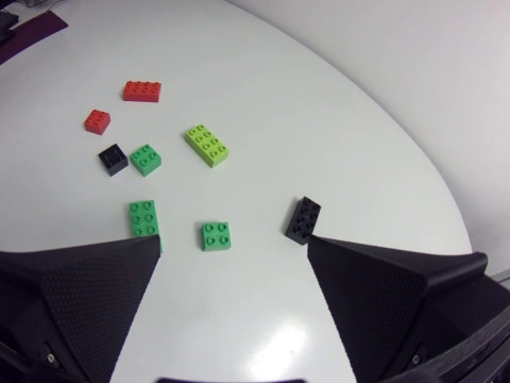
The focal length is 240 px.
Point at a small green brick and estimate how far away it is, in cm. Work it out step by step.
Location: (202, 142)
Endpoints: (190, 129), (222, 161)
Size in pixels = √((222 - 190)² + (161 - 129)²) = 45 px
Real size ≈ 6.7 cm
Distance from the camera = focal length · real size / size in pixels = 240 · 6.7 / 45 = 35.7 cm
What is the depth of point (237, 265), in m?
0.289
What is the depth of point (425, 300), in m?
0.039
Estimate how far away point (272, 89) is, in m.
0.478
